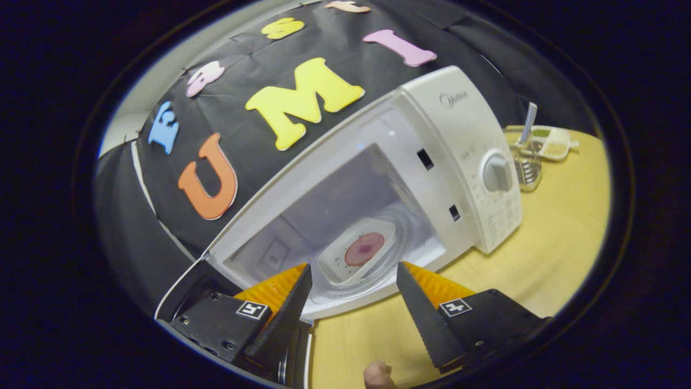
1. Which one is less deep in the scene, the point at 243,305 or the white microwave at 459,140?
(A) the white microwave at 459,140
(B) the point at 243,305
B
2. Which one is less deep in the scene, the point at 316,99 or the point at 278,254?
(A) the point at 316,99
(B) the point at 278,254
B
3. Which one is less deep in the scene, the point at 337,147 or the point at 249,182?
(A) the point at 249,182
(B) the point at 337,147
B
4. Which one is less deep in the scene, the point at 231,99 or the point at 243,255?
(A) the point at 231,99
(B) the point at 243,255
B
5. need distance the point at 243,255 to the white microwave at 459,140
(A) 14.2 inches
(B) 7.6 inches
A
6. Say how far the point at 337,147 is from the point at 249,182.
(A) 17.9 inches
(B) 37.3 inches
(C) 160.9 inches
(D) 77.5 inches
A
7. distance the point at 243,305 and the point at 278,254
(A) 21.4 inches
(B) 13.1 inches
B
